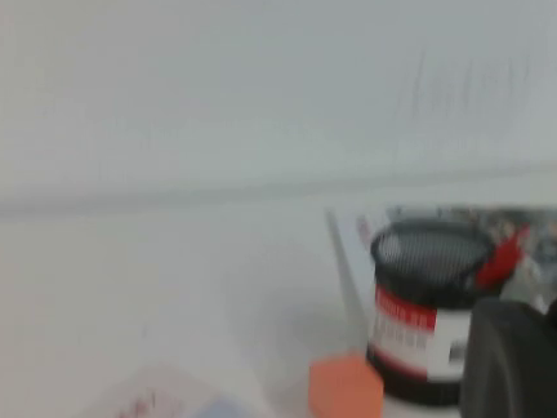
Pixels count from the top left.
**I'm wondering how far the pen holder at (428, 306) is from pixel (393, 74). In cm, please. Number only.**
37.4

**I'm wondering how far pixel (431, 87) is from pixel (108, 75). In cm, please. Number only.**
32.1

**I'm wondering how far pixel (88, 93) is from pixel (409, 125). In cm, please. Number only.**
32.5

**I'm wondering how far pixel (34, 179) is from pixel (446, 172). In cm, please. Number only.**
42.5

